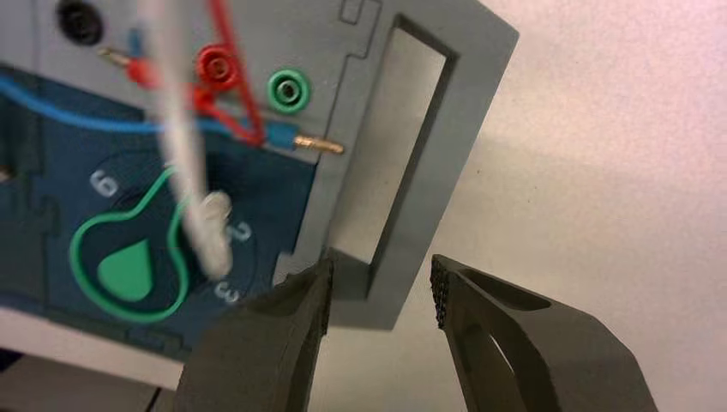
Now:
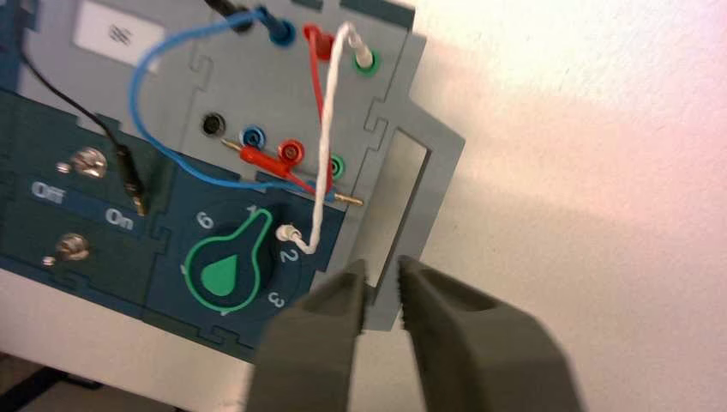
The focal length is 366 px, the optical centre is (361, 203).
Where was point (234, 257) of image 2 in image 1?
[143, 244]
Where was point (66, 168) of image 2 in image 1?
out of view
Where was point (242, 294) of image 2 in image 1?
[166, 296]
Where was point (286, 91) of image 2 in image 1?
out of view
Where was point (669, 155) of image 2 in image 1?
out of view
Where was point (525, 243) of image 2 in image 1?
[571, 190]
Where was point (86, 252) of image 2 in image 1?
out of view
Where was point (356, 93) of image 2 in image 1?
out of view
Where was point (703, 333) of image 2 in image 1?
out of view
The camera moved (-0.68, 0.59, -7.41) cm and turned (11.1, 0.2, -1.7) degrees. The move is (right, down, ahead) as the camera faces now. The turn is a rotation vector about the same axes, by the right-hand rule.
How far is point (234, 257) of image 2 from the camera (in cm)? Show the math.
In image 1: (143, 244)
Lens distortion: small
Without the rotation = (143, 244) rotated by (-11.1, -0.2, 1.7) degrees = (130, 312)
Parallax in x = 130 − 234 = -104 px
Pixels from centre = 130 − 361 = -231 px
Depth = (focal length × move right − pixels from centre × move ahead) ÷ parallax = (366 × (-0.68) − (-231) × (-7.41)) ÷ (-104) = (-248.88 − 1711.71) ÷ (-104) = -1960.59 ÷ (-104) = 18.9 cm
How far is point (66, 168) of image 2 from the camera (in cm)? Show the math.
In image 1: out of view, so can't triangulate
Depth ≈ 20.6 cm
